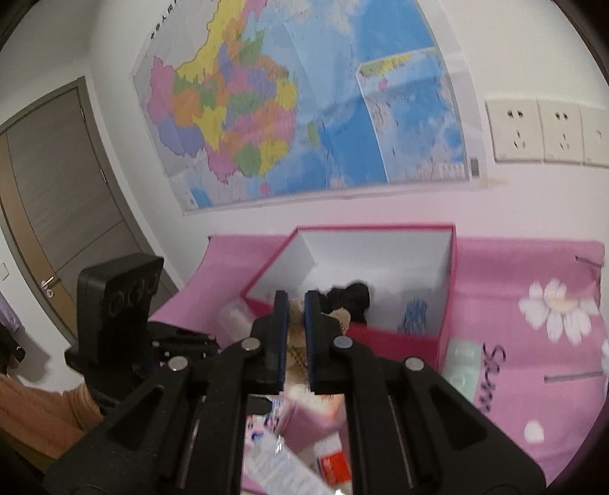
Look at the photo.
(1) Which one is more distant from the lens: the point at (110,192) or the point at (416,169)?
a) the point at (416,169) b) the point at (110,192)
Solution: b)
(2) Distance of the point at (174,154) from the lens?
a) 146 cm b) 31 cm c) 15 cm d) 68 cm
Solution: d)
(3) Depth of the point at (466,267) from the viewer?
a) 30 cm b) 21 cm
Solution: a)
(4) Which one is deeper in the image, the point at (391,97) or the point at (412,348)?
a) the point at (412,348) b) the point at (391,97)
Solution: b)
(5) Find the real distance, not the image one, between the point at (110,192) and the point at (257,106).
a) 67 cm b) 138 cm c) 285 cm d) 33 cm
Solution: b)
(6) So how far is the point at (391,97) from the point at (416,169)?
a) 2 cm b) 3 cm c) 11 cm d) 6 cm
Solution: c)
